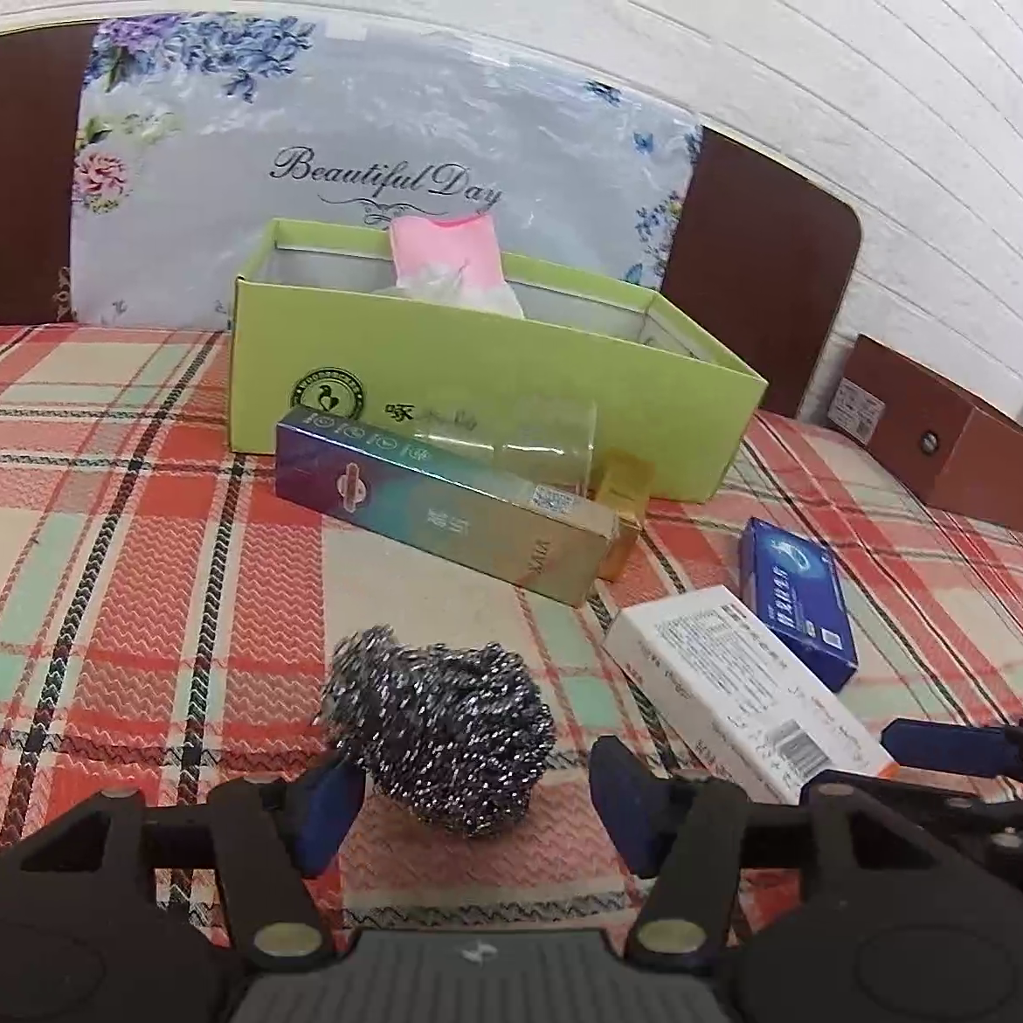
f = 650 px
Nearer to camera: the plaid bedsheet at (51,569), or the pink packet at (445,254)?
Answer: the plaid bedsheet
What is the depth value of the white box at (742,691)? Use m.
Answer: 0.218 m
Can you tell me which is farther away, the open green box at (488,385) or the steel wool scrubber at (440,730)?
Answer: the open green box
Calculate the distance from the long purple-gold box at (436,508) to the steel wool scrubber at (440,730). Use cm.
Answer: 13.5 cm
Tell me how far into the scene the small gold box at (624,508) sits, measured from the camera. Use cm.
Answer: 27.6 cm
